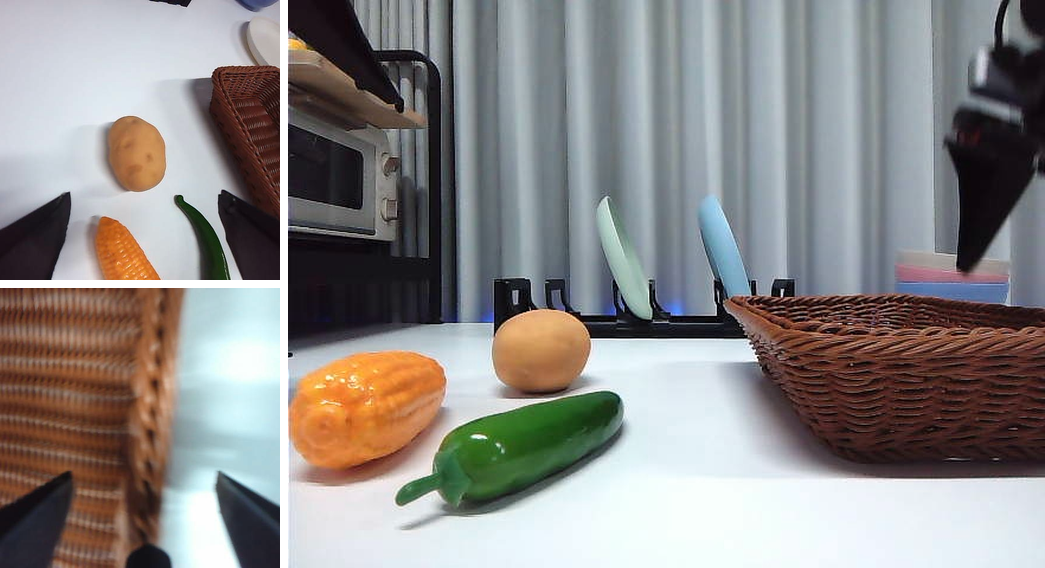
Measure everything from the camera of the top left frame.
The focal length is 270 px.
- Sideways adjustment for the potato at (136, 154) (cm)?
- left: 1.0 centimeters
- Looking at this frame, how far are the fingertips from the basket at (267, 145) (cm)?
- 38.7 centimeters
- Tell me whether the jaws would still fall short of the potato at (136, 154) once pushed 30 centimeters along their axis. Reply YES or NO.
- NO
